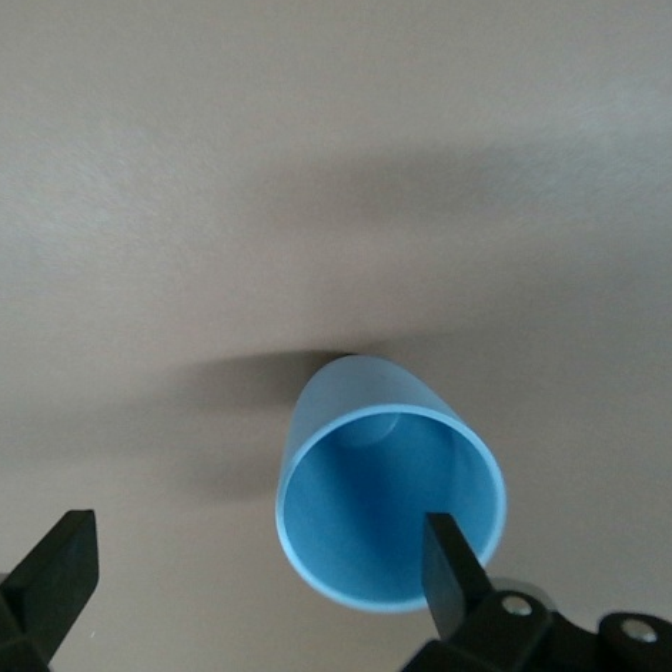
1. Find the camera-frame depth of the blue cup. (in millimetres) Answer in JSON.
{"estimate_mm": 276}
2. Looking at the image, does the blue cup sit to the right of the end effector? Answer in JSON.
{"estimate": true}
